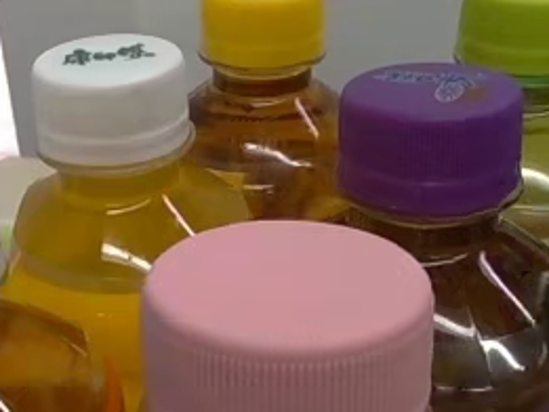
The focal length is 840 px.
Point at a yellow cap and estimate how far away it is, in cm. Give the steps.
Location: (263, 13)
Endpoints: (202, 18), (322, 18)
Span in the image = 322 − 202 = 120 px
True span ≈ 2.8 cm
Depth = focal length × true span ÷ span in the image = 840 × 2.8 ÷ 120 = 19.6 cm
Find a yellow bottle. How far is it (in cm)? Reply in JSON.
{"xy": [123, 198], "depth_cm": 15.3}
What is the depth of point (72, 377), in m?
0.136
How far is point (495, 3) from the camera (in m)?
0.170
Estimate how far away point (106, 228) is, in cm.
15.4
